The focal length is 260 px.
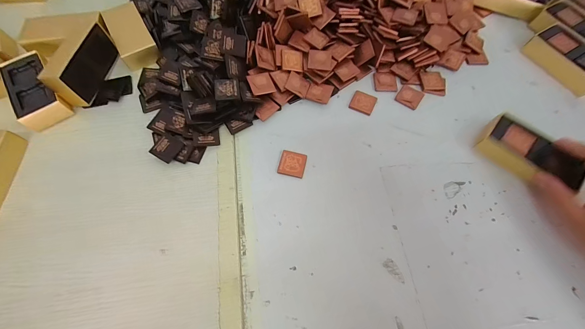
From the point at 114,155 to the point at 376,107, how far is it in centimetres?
36.7

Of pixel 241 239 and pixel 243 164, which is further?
pixel 243 164

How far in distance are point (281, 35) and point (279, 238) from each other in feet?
0.966

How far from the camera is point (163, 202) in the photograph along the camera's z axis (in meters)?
0.328

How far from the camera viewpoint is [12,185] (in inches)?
13.29

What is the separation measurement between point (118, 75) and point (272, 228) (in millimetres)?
345

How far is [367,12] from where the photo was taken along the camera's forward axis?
16.42 inches

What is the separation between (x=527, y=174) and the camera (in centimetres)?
32.7

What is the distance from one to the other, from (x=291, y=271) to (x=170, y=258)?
140 millimetres

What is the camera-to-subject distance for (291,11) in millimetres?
404

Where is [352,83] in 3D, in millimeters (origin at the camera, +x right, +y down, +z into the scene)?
(92, -125, 408)

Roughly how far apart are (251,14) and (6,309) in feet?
1.534

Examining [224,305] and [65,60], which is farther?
[65,60]

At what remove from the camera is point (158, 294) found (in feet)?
0.956

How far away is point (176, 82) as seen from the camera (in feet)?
1.218

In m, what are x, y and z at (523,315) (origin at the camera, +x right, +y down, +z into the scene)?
(0.249, 0.163, 0.284)

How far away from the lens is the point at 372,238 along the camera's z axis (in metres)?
0.313

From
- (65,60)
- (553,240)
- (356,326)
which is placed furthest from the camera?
(65,60)

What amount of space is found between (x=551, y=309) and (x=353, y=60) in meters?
0.393

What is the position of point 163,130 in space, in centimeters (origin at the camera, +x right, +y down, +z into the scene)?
(-17.4, -4.6, 35.6)

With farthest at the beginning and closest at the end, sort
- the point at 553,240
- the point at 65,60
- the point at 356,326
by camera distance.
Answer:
the point at 65,60
the point at 553,240
the point at 356,326

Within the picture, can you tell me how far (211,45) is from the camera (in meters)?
0.369

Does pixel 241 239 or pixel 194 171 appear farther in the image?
pixel 194 171
